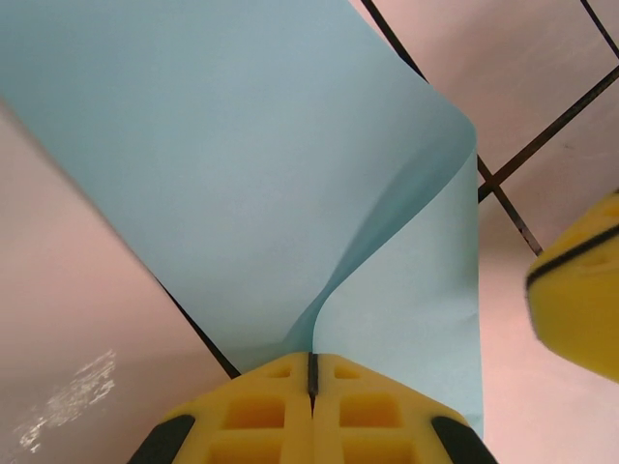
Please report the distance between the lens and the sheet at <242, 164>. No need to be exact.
4 in.

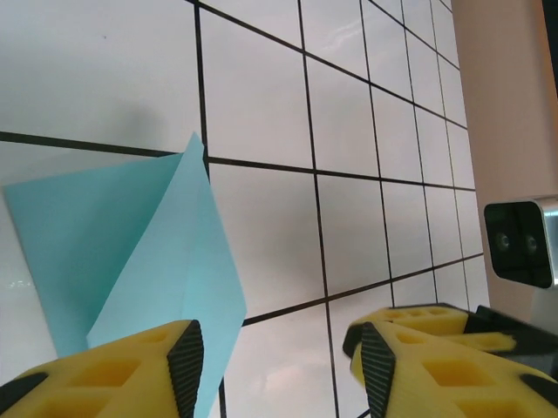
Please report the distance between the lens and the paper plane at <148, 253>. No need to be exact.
7 in.

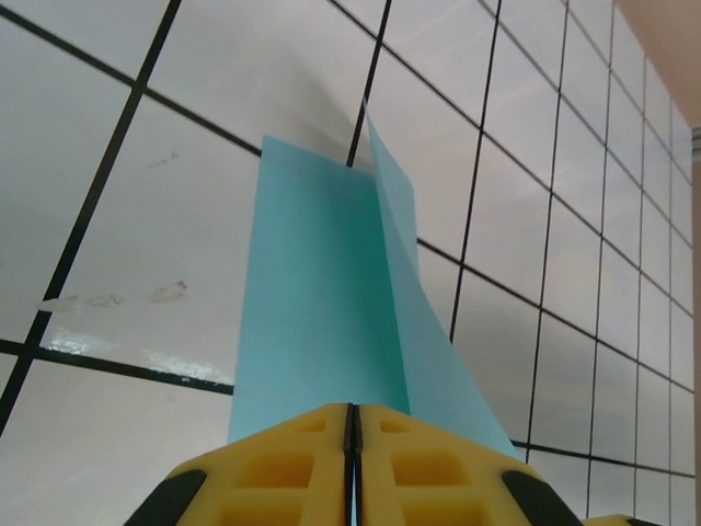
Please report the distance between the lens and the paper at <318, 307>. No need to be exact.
8 in.

